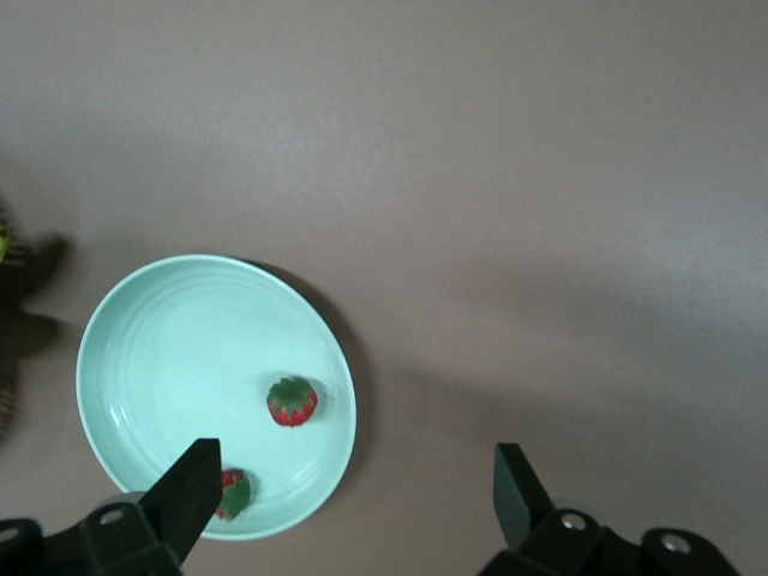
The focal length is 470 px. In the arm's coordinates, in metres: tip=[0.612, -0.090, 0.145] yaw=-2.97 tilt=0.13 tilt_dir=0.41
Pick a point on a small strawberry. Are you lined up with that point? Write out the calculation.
Small strawberry: pixel (235, 486)
Going straight down, the gripper lands at: (401, 359)
Offset right in the picture ≈ -0.115 m
Offset up in the picture ≈ -0.088 m
Picture right, in the arm's axes = (cos(yaw), sin(yaw)) = (cos(-2.97), sin(-2.97)) = (-0.985, -0.171)
Picture up, in the arm's axes = (-sin(yaw), cos(yaw)) = (0.171, -0.985)
Move = offset right * picture right + offset up * picture up = -0.115 * (-0.985, -0.171) + (-0.088) * (0.171, -0.985) = (0.098, 0.106) m
Target = tip + move = (0.612, -0.090) + (0.098, 0.106) = (0.710, 0.016) m
Length of the move = sqrt(0.098^2 + 0.106^2) = 0.144 m
Lined up (within 0.02 m)? 0.144 >= 0.02, so no
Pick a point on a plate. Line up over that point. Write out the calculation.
Plate: pixel (187, 342)
Going straight down, the gripper lands at: (401, 359)
Offset right in the picture ≈ -0.152 m
Offset up in the picture ≈ 0.010 m
Picture right, in the arm's axes = (cos(yaw), sin(yaw)) = (cos(-2.97), sin(-2.97)) = (-0.985, -0.171)
Picture up, in the arm's axes = (-sin(yaw), cos(yaw)) = (0.171, -0.985)
Move = offset right * picture right + offset up * picture up = -0.152 * (-0.985, -0.171) + 0.010 * (0.171, -0.985) = (0.151, 0.016) m
Target = tip + move = (0.612, -0.090) + (0.151, 0.016) = (0.763, -0.074) m
Length of the move = sqrt(0.151^2 + 0.016^2) = 0.152 m
Lined up before the move (within 0.02 m)? 0.152 >= 0.02, so no
